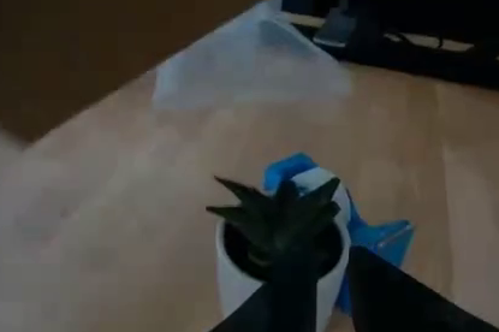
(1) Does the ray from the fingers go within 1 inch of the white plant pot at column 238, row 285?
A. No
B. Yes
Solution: A
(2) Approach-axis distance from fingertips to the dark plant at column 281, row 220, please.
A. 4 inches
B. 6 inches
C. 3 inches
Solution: A
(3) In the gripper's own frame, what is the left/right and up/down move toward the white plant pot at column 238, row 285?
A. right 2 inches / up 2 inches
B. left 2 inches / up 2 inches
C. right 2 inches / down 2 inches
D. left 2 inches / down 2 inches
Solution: D
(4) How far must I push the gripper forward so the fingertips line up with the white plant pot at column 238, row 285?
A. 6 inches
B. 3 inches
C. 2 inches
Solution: B
